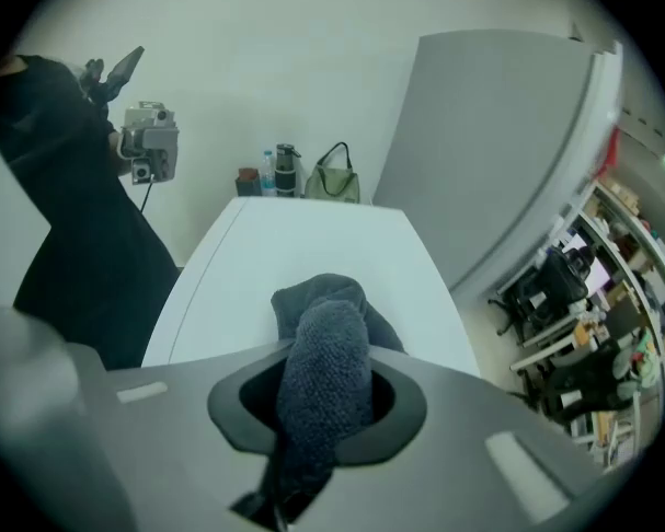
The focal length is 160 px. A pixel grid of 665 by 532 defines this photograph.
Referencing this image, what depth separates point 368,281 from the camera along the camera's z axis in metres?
0.165

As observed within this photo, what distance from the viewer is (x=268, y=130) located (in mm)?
532

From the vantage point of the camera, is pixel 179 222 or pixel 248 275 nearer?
pixel 248 275

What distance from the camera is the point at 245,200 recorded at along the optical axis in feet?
0.759

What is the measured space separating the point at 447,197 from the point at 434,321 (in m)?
0.386

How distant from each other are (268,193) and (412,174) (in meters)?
0.609

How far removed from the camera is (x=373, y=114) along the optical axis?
510mm

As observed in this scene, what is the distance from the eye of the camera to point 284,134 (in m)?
0.552

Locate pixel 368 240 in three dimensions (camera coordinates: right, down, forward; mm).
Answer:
(46, -33, 207)

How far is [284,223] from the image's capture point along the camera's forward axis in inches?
8.07

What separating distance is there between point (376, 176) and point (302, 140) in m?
0.374

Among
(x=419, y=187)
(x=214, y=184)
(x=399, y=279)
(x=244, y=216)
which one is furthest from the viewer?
(x=214, y=184)

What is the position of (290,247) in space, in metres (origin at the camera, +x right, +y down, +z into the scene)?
(-0.046, -0.020, 0.180)

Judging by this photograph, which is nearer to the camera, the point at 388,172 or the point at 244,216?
the point at 244,216

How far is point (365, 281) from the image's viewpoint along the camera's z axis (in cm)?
16.5

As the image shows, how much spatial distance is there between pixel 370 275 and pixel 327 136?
0.683 metres

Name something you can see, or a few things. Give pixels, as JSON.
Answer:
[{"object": "cloth", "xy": [324, 351]}]

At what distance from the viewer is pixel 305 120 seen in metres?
0.520
